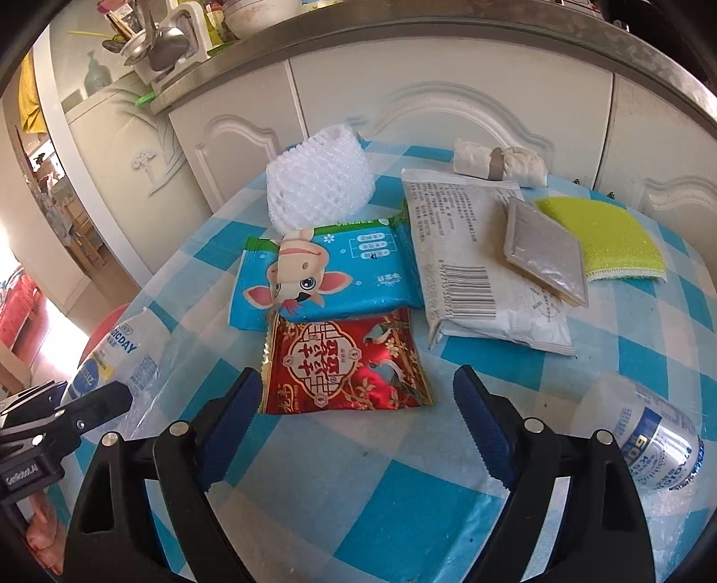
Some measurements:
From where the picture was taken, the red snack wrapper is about 122 millimetres away.
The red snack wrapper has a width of 43 millimetres.
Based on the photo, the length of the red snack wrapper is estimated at 74 millimetres.
